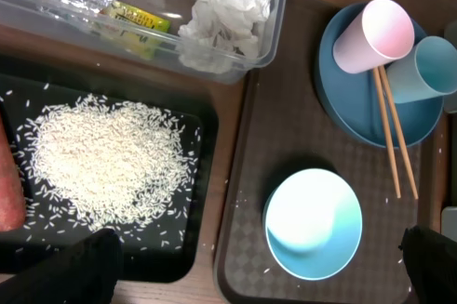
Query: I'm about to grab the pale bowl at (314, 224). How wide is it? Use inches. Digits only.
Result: 4.5
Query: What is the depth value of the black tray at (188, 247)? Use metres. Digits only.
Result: 0.327
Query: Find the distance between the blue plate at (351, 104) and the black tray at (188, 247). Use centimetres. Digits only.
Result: 27.9
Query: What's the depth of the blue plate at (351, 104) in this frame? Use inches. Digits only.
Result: 16.6
